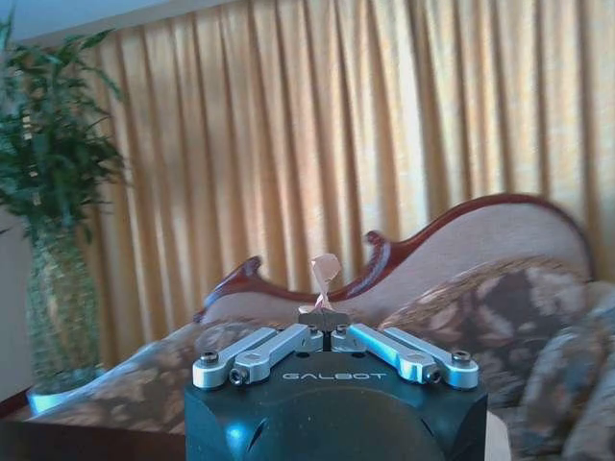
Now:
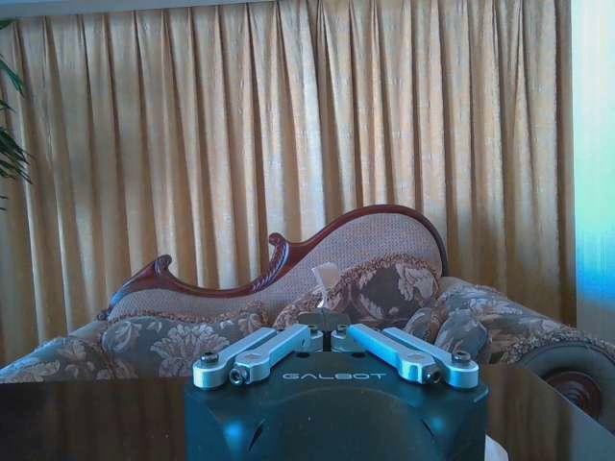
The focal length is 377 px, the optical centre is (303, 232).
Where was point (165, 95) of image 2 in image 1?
[251, 89]
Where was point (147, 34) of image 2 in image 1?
[232, 27]
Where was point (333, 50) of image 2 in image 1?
[434, 14]
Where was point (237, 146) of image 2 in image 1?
[327, 136]
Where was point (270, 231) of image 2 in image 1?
[366, 229]
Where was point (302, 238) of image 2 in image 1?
[402, 236]
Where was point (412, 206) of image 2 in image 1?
[539, 193]
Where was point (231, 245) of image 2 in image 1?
[323, 243]
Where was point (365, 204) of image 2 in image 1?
[477, 193]
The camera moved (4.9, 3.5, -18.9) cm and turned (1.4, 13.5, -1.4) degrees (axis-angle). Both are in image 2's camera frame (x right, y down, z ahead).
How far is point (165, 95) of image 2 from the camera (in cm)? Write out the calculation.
In image 1: (251, 89)
Lens distortion: small
Corrected for the turn = (251, 89) rotated by (-1.4, -13.5, 1.4) degrees = (160, 89)
Shift in y = 89 - 95 = -6 px, too small to triangulate
Estimated depth ≈ 230.9 cm
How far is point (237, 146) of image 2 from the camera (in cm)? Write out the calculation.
In image 1: (327, 136)
Lens distortion: small
Corrected for the turn = (327, 136) rotated by (-1.4, -13.5, 1.4) degrees = (240, 144)
Shift in x = 240 - 237 = 3 px, too small to triangulate
Estimated depth ≈ 232.1 cm
